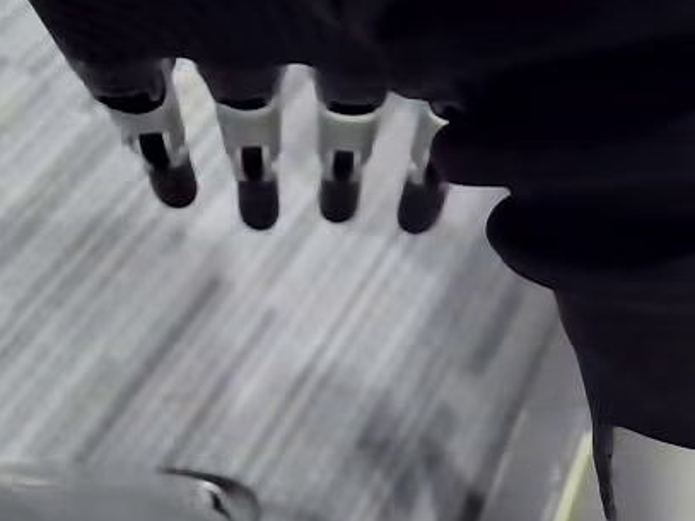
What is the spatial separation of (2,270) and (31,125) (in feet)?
0.56

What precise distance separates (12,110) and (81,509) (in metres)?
0.56

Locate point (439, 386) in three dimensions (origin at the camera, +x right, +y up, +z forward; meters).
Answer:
(0.102, -0.140, 0.562)

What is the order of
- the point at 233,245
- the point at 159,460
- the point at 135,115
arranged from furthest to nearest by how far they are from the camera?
the point at 233,245 > the point at 159,460 > the point at 135,115

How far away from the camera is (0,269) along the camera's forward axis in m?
0.50

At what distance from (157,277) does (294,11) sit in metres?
0.51

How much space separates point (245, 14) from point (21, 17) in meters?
0.70

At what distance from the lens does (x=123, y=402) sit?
0.48m

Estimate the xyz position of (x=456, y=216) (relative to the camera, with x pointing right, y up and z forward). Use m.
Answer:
(0.131, 0.051, 0.648)

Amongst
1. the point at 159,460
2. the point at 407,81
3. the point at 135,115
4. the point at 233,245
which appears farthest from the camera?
the point at 233,245

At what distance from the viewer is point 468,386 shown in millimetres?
571

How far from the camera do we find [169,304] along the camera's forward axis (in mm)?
527

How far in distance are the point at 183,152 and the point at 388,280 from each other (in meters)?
0.45

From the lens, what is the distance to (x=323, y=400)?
526 mm

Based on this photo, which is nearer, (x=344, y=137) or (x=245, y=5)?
(x=245, y=5)

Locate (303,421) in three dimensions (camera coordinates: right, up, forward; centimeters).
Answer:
(-4.5, -16.6, 51.3)

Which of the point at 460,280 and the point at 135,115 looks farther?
the point at 460,280

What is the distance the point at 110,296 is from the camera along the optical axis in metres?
0.52

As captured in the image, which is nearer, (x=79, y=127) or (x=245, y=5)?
(x=245, y=5)

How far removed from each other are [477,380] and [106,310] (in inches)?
16.05

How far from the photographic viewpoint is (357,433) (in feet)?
1.71

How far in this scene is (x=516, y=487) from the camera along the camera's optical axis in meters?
0.48

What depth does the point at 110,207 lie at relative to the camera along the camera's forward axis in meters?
0.55
